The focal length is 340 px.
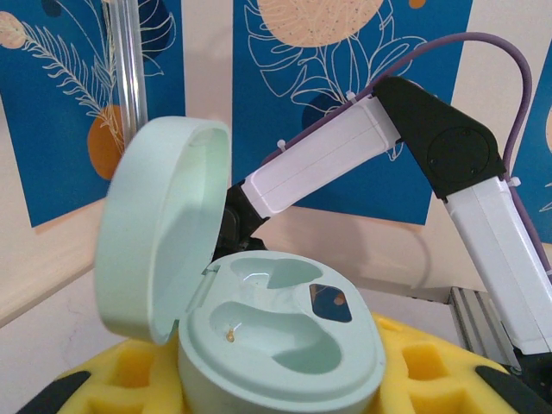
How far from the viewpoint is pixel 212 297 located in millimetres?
72

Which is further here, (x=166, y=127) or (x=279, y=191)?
(x=279, y=191)

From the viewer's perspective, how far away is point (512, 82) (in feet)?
1.834

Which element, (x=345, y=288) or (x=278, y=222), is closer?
(x=345, y=288)

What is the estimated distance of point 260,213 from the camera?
39.4 centimetres

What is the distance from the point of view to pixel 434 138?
0.299 meters

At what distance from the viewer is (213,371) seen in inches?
2.14

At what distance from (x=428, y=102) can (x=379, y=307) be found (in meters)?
0.435

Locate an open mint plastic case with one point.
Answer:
(285, 345)

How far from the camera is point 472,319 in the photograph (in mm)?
601

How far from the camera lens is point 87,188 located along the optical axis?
687 mm

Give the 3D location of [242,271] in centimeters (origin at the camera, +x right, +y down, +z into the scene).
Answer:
(-0.9, 1.8, 9.3)

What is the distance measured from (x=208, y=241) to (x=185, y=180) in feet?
0.067

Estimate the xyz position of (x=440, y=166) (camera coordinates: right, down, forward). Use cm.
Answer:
(14.8, -3.7, 30.6)

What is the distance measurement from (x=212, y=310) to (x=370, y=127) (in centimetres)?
29.8

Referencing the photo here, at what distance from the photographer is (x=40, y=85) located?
0.560m

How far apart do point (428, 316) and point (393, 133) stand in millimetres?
421

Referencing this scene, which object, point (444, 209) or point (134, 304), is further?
point (444, 209)
